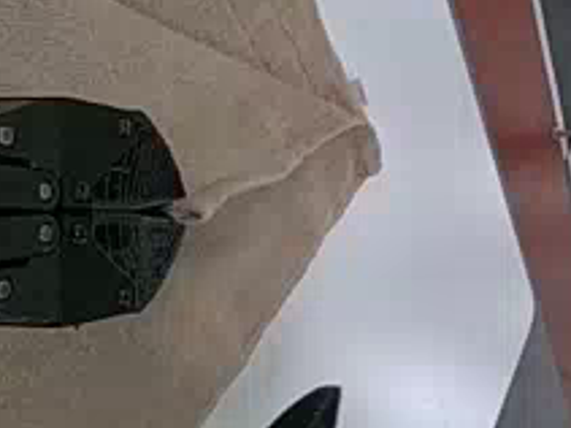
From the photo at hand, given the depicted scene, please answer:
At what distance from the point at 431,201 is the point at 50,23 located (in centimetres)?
38.8

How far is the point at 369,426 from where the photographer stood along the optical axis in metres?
0.521

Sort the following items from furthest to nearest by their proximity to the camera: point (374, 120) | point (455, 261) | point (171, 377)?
point (455, 261) → point (374, 120) → point (171, 377)

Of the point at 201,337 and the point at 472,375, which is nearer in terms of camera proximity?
the point at 201,337

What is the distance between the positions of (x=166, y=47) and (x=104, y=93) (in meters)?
0.046

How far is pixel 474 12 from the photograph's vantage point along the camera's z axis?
2.441 metres

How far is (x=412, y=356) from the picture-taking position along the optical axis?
570 millimetres

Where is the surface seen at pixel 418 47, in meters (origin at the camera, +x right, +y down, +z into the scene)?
(0.123, -0.154, 0.530)

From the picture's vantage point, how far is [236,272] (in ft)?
1.257

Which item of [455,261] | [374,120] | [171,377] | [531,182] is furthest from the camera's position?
[531,182]

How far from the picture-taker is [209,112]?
0.359 meters

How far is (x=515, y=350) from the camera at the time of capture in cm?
79.0

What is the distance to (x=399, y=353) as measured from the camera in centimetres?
54.9

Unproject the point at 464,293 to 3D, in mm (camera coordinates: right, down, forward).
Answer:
(205, 92, 649)

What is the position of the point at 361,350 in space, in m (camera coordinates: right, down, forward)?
(0.067, 0.118, 0.503)

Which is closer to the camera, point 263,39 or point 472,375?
point 263,39

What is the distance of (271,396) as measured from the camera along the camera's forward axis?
0.423 metres

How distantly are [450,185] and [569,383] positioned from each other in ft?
13.908

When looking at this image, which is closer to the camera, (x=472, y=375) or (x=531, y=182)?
(x=472, y=375)

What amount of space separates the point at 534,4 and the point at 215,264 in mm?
3177

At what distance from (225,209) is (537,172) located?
320.6 cm

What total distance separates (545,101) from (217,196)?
10.915 ft

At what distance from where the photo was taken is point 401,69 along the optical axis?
0.512 meters
